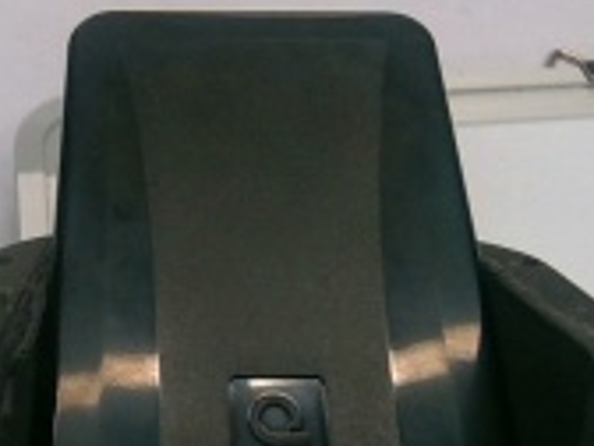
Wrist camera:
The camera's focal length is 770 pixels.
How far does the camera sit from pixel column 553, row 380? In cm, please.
Approximately 7.8 cm

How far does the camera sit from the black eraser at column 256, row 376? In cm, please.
Approximately 7.9 cm

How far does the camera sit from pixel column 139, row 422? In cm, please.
Approximately 7.5 cm

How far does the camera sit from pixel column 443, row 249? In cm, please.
Approximately 9.2 cm

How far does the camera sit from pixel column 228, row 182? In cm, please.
Approximately 9.1 cm

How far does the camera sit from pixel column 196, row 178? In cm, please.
Approximately 9.1 cm

